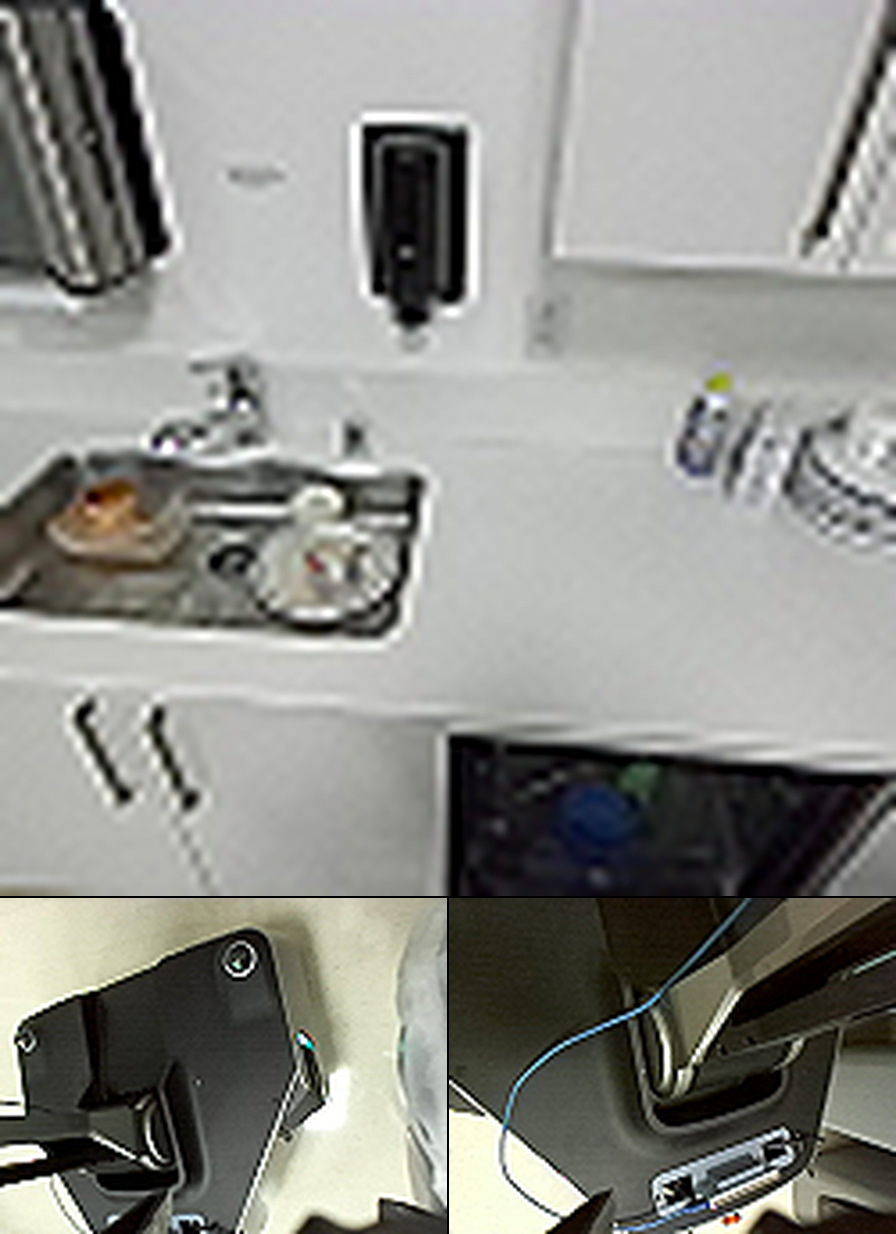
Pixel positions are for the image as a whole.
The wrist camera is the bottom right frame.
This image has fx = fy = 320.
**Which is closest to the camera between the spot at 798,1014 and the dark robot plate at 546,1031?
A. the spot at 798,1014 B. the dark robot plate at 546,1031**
A. the spot at 798,1014

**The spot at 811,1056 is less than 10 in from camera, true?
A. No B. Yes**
A. No

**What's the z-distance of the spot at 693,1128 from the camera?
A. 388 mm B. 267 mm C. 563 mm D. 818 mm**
A. 388 mm

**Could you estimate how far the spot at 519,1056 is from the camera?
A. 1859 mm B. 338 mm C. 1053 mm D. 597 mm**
B. 338 mm

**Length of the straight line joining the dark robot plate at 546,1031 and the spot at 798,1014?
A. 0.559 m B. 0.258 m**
B. 0.258 m

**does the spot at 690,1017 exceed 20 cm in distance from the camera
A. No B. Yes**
B. Yes

